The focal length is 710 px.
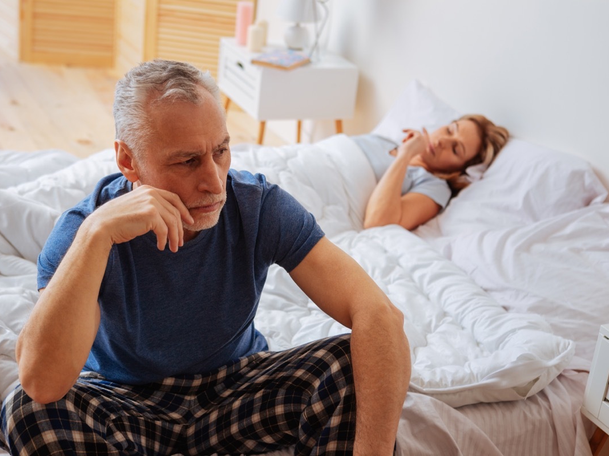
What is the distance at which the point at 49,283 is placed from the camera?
44.1 inches

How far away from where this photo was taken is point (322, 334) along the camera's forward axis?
1.64m

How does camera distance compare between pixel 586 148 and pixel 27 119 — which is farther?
pixel 27 119

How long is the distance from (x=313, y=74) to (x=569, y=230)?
1.53 metres

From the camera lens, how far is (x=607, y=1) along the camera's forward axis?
6.78 feet

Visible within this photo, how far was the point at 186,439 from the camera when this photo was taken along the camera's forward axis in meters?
1.29

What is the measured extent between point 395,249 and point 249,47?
1611mm

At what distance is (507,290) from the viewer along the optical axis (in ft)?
6.11

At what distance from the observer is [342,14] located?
11.3ft

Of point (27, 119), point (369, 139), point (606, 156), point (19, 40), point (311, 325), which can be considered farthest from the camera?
point (19, 40)

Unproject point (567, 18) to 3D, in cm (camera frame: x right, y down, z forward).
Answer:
(81, -65, 220)

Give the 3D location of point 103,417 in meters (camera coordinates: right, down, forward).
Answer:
(-0.33, 0.31, 1.17)

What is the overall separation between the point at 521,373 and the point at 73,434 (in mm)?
883

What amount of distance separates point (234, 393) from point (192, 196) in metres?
0.38

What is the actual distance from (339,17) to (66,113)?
1682 millimetres

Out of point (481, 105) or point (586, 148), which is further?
point (481, 105)

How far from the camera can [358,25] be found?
10.9ft

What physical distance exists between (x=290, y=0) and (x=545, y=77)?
1340 mm

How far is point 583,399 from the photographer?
1533mm

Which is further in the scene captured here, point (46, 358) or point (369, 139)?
point (369, 139)

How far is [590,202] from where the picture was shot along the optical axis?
2078 mm

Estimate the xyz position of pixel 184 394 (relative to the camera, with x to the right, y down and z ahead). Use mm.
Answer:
(-224, 311, 1322)

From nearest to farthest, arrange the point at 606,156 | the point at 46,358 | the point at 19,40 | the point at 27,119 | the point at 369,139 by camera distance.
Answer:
the point at 46,358, the point at 606,156, the point at 369,139, the point at 27,119, the point at 19,40
